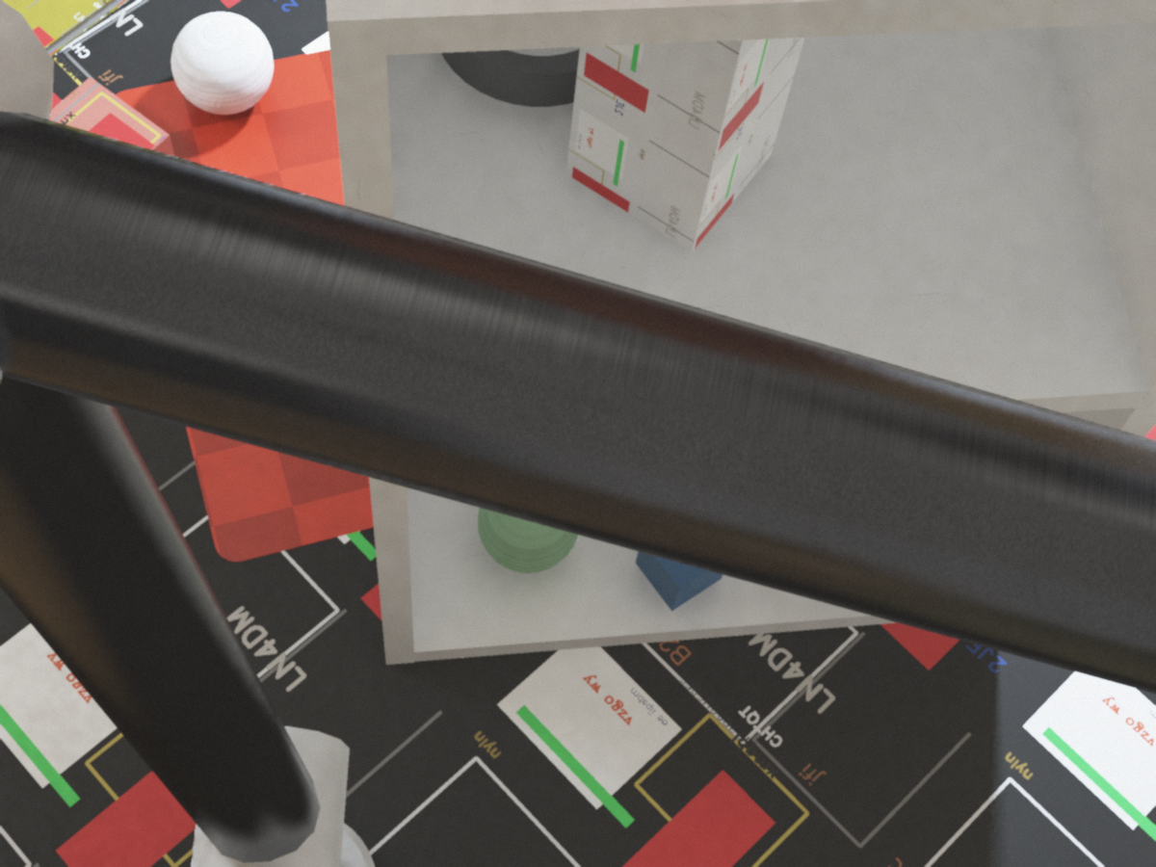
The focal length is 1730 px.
distance the ball at (222, 63) and point (807, 12)
(Unit: m)
Answer: 0.651
distance point (354, 704) and point (599, 542)
(Unit: m)
Answer: 0.165
distance point (449, 125) and point (467, 299)
(Unit: m)
Answer: 0.491
distance point (936, 370) and point (519, 434)
(Unit: m)
Answer: 0.468
between point (599, 542) and point (467, 299) which is further from camera
Answer: point (599, 542)
So how much further back is the ball at (222, 63) than point (807, 12), then in m?
Answer: 0.575
how far behind point (519, 434), depth-wise, is point (354, 704) in m?
Answer: 0.643
